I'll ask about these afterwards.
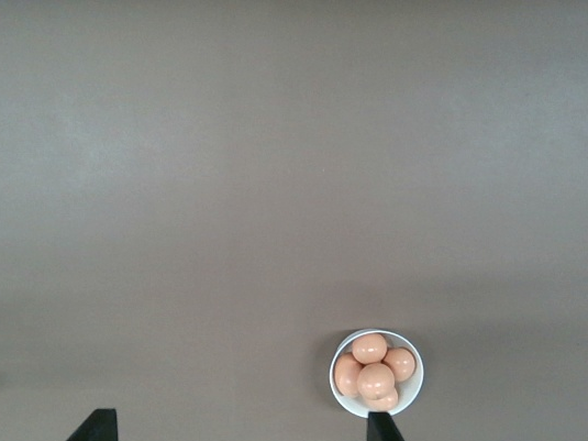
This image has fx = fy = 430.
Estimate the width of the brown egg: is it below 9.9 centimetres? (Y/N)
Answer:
Y.
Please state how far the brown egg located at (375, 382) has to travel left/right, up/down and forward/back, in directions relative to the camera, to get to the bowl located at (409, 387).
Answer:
Right 5.3 centimetres, down 1.7 centimetres and forward 3.7 centimetres.
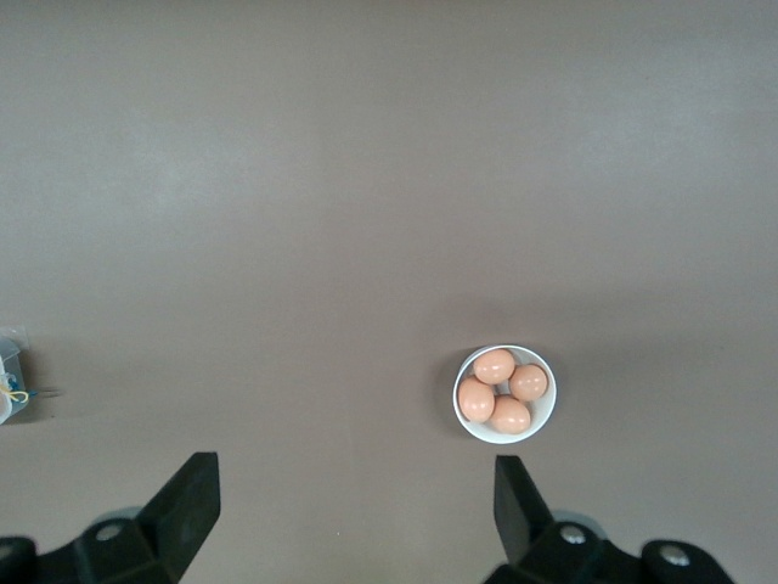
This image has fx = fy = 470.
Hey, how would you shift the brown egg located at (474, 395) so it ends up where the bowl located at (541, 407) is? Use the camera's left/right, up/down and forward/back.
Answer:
Right 7.9 centimetres, down 1.6 centimetres and forward 0.9 centimetres.
